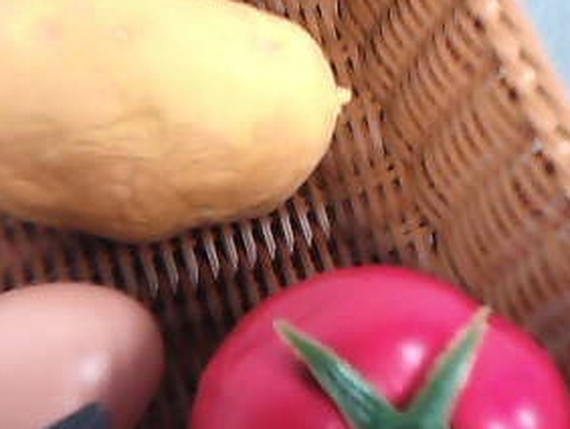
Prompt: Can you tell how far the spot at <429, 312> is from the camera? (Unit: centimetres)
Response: Around 18.2 cm

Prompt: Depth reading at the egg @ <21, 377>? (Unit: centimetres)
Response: Around 21.0 cm

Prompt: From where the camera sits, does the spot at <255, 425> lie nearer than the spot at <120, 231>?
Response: Yes

